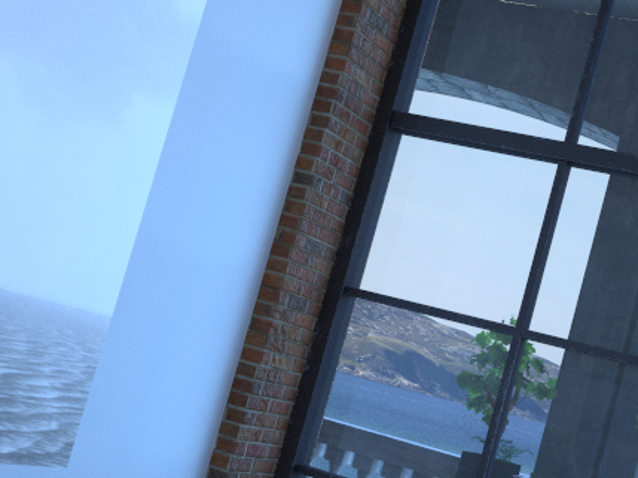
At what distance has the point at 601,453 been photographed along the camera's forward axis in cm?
543

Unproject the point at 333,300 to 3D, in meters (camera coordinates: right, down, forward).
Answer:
(0.07, 0.28, 6.05)

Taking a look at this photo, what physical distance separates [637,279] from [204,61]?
2.02 meters

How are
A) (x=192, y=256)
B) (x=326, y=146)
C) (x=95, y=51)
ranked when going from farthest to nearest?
(x=326, y=146), (x=192, y=256), (x=95, y=51)

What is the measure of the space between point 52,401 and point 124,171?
33.0 inches

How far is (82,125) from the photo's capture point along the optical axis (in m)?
4.58

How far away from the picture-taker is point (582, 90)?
576 centimetres

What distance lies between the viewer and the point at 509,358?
5659 mm

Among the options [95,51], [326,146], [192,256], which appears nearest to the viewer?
[95,51]

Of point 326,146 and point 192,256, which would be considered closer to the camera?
point 192,256

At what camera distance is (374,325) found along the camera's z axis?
19.8 ft

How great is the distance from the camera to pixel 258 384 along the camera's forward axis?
18.8ft

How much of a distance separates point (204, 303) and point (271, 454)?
905mm

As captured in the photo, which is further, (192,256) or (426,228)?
(426,228)

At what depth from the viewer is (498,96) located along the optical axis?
19.6 ft

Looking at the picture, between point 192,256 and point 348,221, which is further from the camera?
point 348,221

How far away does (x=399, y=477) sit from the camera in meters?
5.82

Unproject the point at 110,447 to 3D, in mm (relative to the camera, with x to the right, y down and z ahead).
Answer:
(-771, 782, 5082)

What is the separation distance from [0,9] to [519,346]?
2636 millimetres

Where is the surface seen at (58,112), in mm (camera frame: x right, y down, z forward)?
(-842, -413, 4465)

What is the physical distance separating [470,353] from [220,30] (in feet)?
5.86

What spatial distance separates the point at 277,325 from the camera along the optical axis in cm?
576

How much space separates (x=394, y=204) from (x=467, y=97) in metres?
0.60
